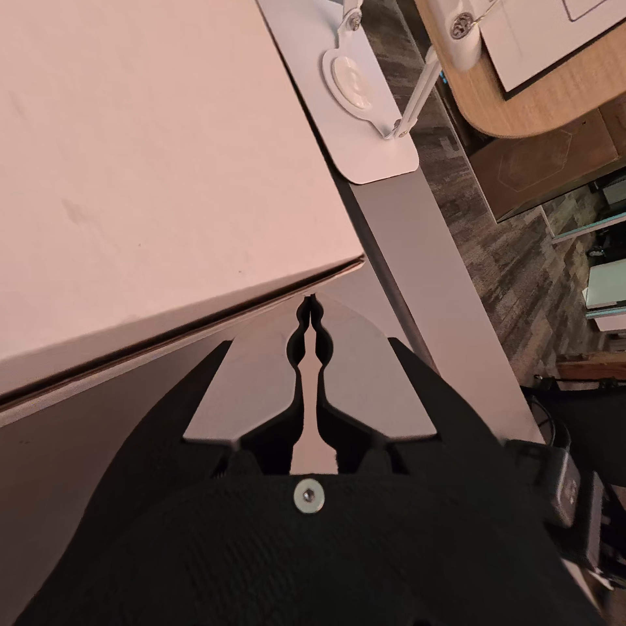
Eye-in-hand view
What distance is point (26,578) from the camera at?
12.0 cm
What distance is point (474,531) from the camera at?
4.5 cm
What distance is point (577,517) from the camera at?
28.3 cm
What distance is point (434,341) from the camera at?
31.1 cm
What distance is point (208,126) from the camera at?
9.2 cm
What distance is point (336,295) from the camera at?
24.7 cm
